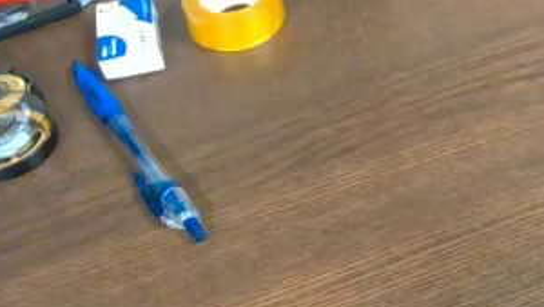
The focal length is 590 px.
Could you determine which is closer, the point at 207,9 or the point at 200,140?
the point at 200,140

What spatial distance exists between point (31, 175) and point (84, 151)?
0.03 meters

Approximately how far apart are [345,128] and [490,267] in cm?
10.0

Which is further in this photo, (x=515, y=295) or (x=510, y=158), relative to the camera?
(x=510, y=158)

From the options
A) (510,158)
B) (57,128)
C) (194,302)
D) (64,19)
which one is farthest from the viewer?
(64,19)

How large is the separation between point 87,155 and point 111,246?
5.8 centimetres

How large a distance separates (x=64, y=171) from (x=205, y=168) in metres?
0.07

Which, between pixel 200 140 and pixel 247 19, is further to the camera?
pixel 247 19

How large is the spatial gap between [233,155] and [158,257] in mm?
61

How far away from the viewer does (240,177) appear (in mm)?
277

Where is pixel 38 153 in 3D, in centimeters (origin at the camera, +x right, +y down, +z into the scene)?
(-10.8, 0.1, 30.0)

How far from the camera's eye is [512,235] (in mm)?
231

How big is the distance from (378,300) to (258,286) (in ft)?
0.16

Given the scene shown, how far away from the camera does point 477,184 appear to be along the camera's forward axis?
0.25 metres

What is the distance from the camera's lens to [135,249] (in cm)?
25.9

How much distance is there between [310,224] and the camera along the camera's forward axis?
25.3 cm

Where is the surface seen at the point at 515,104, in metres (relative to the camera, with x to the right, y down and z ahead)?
(0.120, -0.025, 0.279)

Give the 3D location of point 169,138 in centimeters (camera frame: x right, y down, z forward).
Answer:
(-4.8, -0.6, 30.0)

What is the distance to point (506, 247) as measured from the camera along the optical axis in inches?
8.97

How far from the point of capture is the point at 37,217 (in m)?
0.28

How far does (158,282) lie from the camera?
246mm

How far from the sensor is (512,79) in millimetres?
291

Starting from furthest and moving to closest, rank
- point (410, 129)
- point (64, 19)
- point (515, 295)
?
point (64, 19)
point (410, 129)
point (515, 295)
